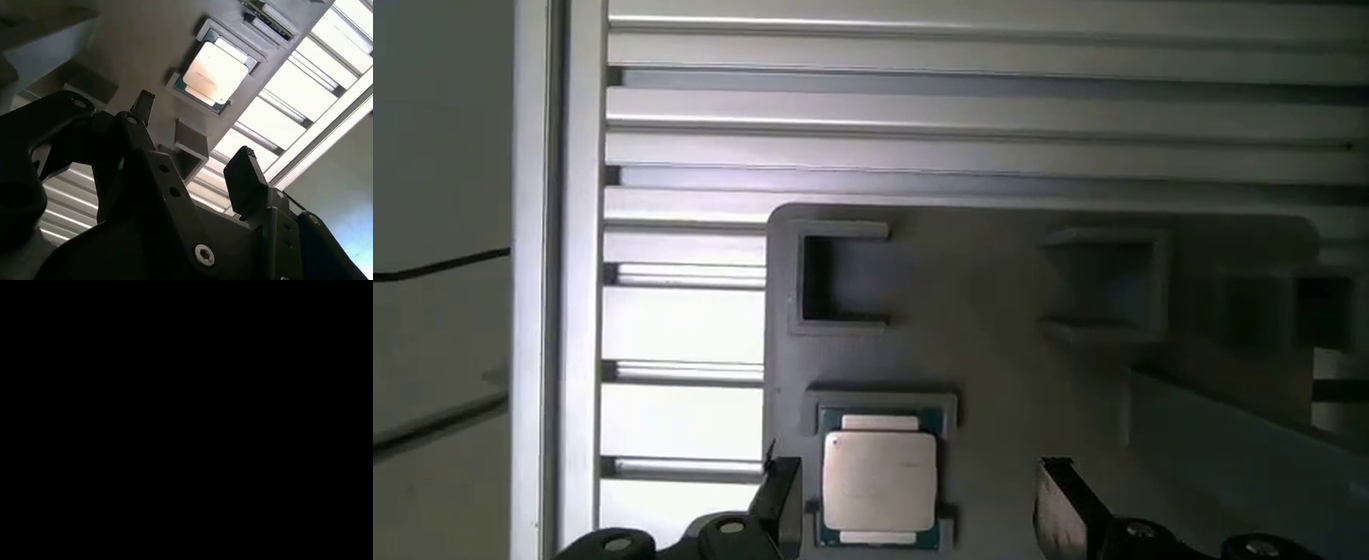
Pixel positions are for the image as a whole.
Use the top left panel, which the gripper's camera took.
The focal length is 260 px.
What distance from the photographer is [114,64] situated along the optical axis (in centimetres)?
21.5

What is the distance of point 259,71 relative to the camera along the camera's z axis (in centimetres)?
21.5

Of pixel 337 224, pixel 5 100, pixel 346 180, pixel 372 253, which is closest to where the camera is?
pixel 5 100

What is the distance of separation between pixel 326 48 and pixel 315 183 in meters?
1.33

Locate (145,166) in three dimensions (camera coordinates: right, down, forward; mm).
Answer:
(-13, 9, 83)

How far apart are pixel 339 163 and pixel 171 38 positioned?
137.1cm

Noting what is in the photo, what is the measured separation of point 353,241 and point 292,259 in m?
1.98

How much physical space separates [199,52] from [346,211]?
1.67m

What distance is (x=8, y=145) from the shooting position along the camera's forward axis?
0.223 feet

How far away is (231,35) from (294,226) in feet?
0.49

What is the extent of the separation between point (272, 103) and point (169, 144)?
0.350ft

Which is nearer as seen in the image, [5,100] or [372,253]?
[5,100]

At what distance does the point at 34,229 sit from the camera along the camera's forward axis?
0.197 feet

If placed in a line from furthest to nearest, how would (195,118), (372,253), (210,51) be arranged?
(372,253) → (195,118) → (210,51)

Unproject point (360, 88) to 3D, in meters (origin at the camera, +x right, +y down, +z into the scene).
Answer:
(0.160, -0.047, 0.234)

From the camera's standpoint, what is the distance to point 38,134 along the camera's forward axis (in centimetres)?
7.7

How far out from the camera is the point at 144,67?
0.710ft

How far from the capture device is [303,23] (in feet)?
0.65

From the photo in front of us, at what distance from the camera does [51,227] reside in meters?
0.33

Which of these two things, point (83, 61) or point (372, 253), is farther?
point (372, 253)

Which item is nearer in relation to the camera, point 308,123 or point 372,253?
point 308,123

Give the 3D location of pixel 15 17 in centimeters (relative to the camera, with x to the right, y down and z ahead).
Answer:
(-13.1, -9.4, 19.6)

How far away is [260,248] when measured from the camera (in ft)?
0.27
